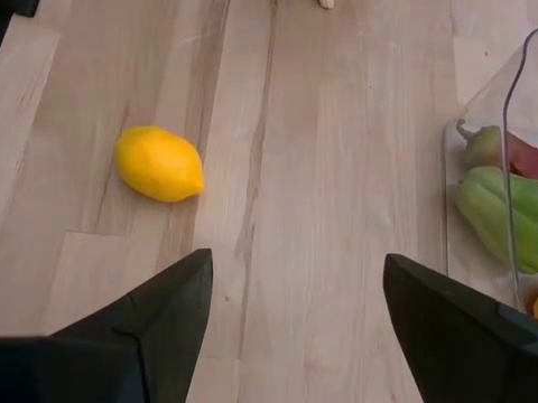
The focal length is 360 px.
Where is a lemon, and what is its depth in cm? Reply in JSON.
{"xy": [158, 157], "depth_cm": 24.9}
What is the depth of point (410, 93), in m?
0.353
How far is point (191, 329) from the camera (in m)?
0.084
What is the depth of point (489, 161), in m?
0.304
